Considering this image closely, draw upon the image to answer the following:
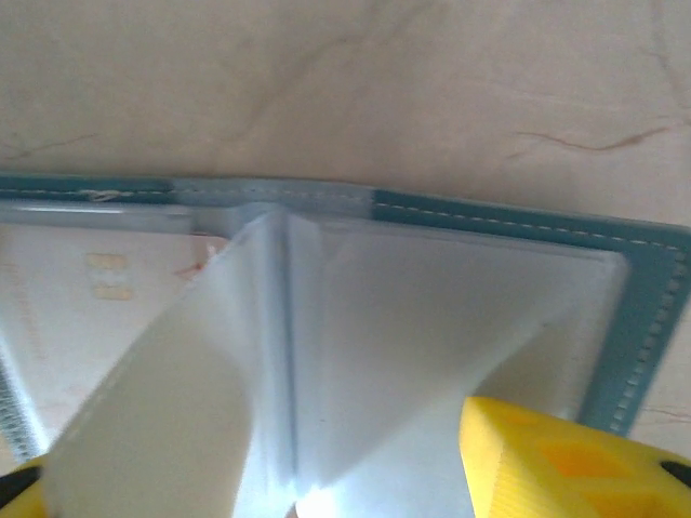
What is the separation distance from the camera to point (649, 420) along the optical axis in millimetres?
119

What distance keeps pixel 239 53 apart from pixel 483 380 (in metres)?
0.084

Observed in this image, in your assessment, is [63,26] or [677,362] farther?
[677,362]

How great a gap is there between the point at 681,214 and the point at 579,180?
25 millimetres

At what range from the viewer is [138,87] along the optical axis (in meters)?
0.082

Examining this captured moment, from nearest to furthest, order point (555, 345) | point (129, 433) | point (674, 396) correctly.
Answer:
point (129, 433) → point (555, 345) → point (674, 396)

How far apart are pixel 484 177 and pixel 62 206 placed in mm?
88

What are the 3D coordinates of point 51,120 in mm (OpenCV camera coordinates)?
(-60, -28, 85)

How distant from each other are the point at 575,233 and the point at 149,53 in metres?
0.090

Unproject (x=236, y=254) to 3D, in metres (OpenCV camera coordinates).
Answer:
(-0.022, -0.001, 0.086)

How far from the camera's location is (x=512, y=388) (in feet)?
0.308

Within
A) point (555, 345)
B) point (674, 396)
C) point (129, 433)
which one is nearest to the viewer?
point (129, 433)

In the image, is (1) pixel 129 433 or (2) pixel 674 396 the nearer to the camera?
(1) pixel 129 433

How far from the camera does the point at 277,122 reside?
8.5 centimetres

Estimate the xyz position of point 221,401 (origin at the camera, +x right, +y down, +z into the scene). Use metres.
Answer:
(-0.026, 0.029, 0.087)

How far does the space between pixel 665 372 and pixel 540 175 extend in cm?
6.8

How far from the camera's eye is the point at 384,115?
8.4 centimetres

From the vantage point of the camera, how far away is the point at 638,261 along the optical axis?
0.087 meters

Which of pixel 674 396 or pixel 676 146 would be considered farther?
pixel 674 396

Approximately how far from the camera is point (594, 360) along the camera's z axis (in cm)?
9.4

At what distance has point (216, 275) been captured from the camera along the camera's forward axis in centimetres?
8.5

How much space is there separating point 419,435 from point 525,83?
0.262 feet

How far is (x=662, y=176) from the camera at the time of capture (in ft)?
0.291
